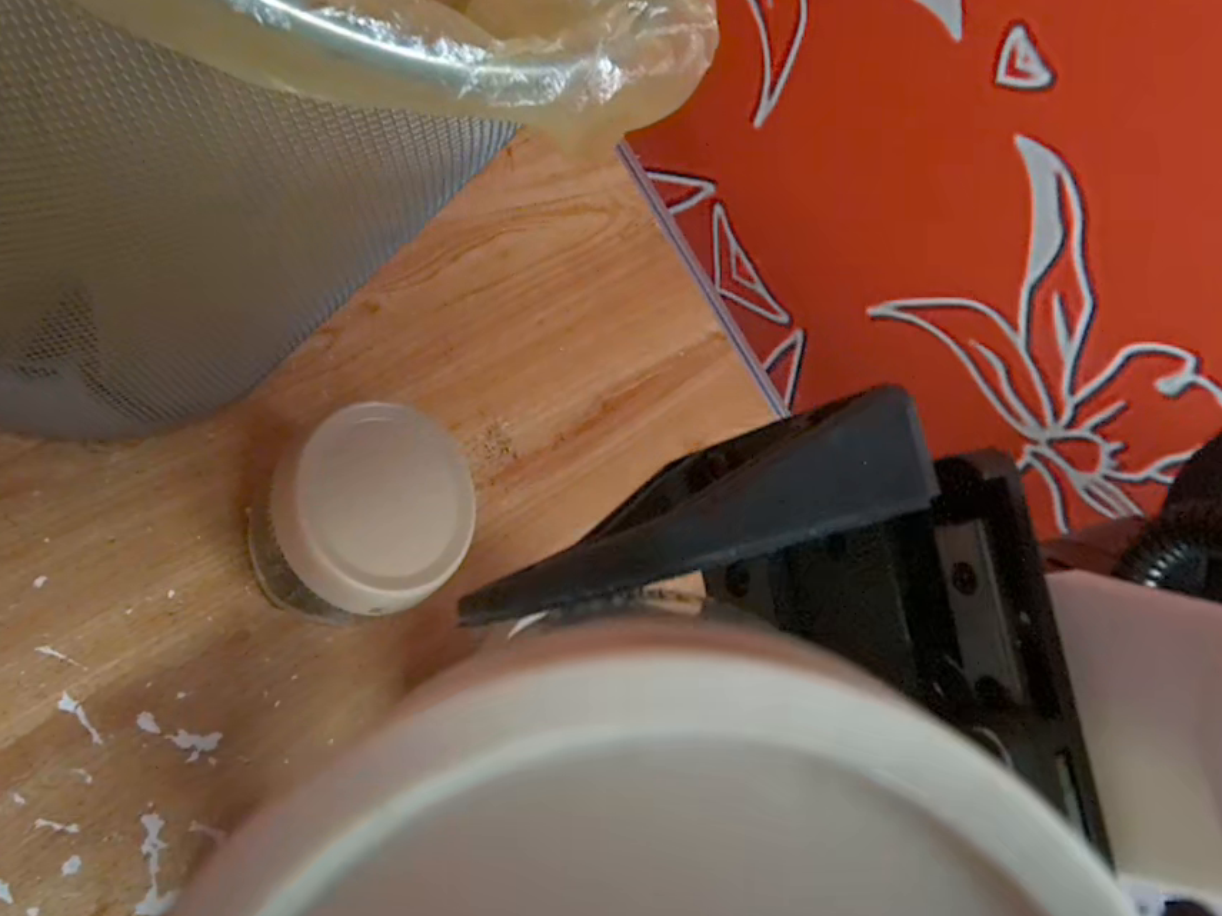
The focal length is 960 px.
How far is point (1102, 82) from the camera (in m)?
0.613
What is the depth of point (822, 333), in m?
0.792
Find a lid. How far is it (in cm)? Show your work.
Location: (372, 488)
Edges: (303, 581), (448, 436)
Apparent size = √((448 − 303)² + (581 − 436)²) = 205 px
Actual size ≈ 8.4 cm
Distance from the camera = focal length × actual size ÷ apparent size = 960 × 8.4 ÷ 205 = 39.3 cm
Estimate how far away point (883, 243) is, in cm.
73.4
